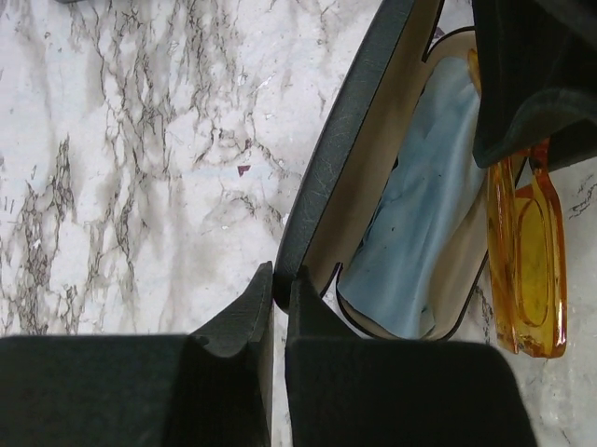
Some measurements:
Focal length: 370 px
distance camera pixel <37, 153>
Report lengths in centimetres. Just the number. 30.9
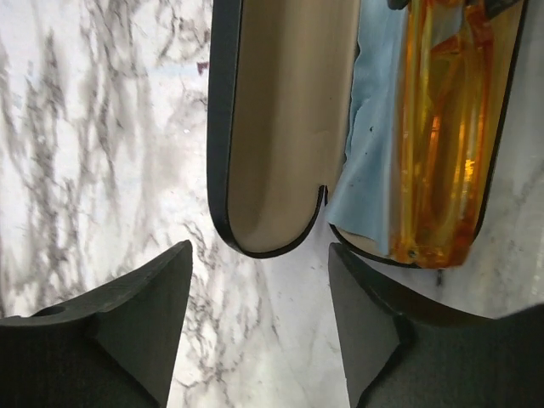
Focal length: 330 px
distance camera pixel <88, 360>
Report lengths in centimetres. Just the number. 6.6
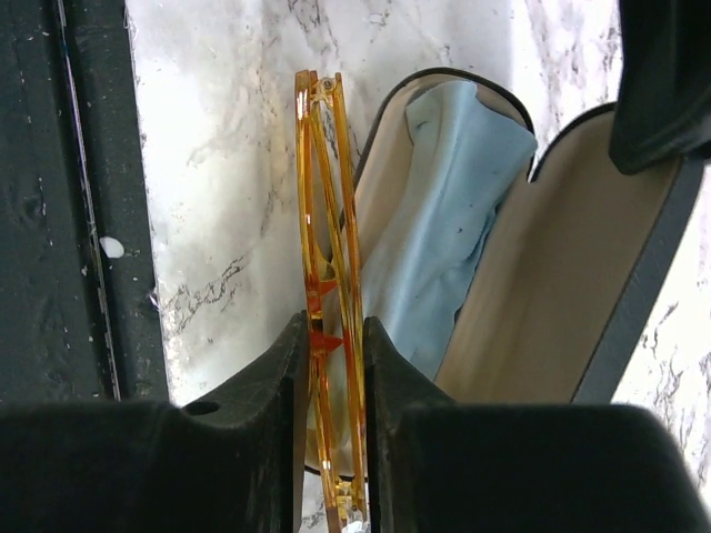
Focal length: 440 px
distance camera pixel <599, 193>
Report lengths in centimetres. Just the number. 12.2
